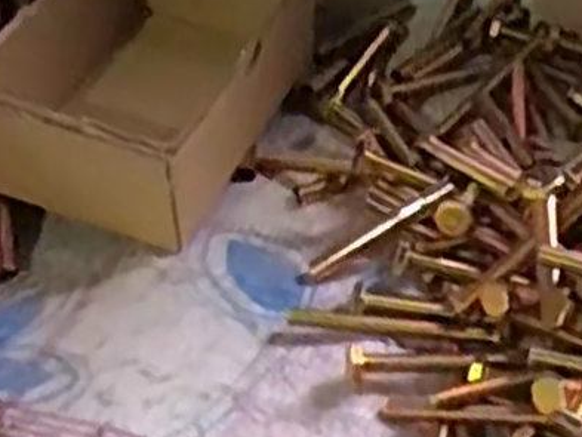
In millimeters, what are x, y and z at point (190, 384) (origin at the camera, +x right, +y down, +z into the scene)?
(-48, 79, 492)

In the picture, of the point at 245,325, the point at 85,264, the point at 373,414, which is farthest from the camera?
the point at 85,264

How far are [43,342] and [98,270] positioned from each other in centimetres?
5.8

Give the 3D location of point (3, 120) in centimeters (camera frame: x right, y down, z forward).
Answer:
(-15.2, -5.1, 55.8)

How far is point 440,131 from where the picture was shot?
62.3 centimetres

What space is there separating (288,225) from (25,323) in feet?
0.494

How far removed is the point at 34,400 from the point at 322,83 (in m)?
0.278

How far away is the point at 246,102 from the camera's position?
58.8 cm

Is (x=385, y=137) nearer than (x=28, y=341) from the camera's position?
No

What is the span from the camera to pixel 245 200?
59.5cm

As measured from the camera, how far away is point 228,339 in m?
0.512

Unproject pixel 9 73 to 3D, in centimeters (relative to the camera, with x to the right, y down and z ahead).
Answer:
(-15.1, -7.8, 56.8)

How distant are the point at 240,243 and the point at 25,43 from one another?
16.1cm

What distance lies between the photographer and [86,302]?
54.8 cm

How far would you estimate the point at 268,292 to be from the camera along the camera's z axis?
1.766 ft

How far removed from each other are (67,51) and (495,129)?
25.2cm

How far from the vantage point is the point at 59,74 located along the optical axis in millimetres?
617

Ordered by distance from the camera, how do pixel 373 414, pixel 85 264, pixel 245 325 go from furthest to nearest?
pixel 85 264 > pixel 245 325 > pixel 373 414

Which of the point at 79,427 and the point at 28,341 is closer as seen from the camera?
the point at 79,427

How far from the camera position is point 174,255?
560 millimetres

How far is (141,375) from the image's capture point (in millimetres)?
496

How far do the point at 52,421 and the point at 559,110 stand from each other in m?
0.352
